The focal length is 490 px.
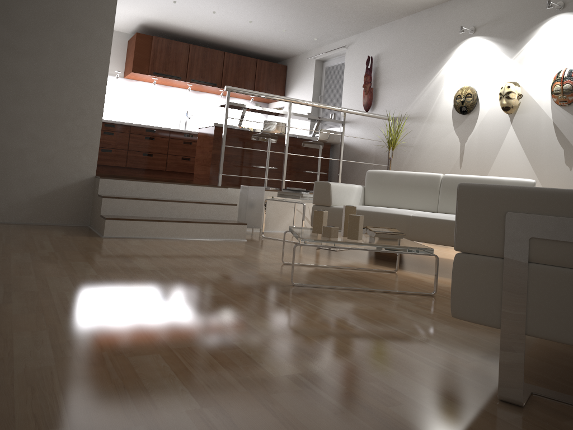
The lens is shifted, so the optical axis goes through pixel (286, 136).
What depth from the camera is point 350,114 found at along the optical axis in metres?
7.09

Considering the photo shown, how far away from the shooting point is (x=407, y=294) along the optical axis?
2621mm

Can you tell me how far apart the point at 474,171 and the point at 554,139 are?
90cm

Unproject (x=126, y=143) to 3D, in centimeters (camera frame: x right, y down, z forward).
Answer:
(-245, 10, 748)

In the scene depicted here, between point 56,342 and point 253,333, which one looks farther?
point 253,333

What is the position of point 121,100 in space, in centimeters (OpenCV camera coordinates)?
(-273, -59, 808)

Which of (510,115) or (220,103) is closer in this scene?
(510,115)

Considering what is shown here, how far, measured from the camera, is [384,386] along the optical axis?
1.34 meters

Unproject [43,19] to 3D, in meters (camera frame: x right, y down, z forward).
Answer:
(-2.13, -1.03, 4.30)

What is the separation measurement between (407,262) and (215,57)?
17.7 ft

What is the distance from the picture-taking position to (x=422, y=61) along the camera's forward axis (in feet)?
19.5

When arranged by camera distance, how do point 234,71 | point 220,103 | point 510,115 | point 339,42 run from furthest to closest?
point 234,71
point 339,42
point 220,103
point 510,115

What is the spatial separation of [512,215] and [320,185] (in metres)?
2.86

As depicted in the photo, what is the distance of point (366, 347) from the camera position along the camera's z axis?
5.45 feet

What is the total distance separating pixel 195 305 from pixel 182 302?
70 millimetres

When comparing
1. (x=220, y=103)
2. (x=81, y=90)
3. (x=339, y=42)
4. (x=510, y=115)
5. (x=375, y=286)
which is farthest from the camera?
(x=339, y=42)

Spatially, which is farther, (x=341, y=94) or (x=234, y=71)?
(x=234, y=71)

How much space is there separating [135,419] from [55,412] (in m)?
0.17

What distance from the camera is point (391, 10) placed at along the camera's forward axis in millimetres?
6138

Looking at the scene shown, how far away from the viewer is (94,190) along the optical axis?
173 inches

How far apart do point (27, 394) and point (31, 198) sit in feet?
11.4

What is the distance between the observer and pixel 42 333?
5.01 ft

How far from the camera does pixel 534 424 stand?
46.9 inches
